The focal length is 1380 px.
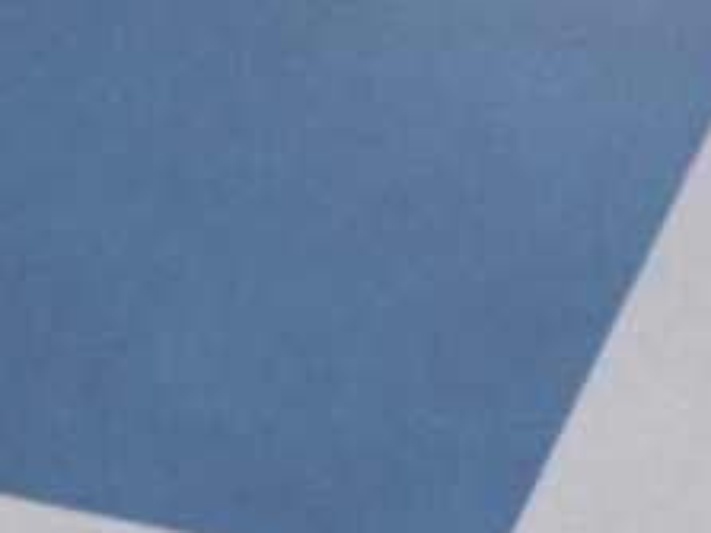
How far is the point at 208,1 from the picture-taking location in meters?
0.45

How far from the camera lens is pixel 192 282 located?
51.1 centimetres

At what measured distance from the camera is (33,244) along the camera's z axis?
19.74 inches

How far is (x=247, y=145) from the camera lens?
47.9 cm

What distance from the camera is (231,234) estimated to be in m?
0.50

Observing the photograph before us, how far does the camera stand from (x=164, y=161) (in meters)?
0.48
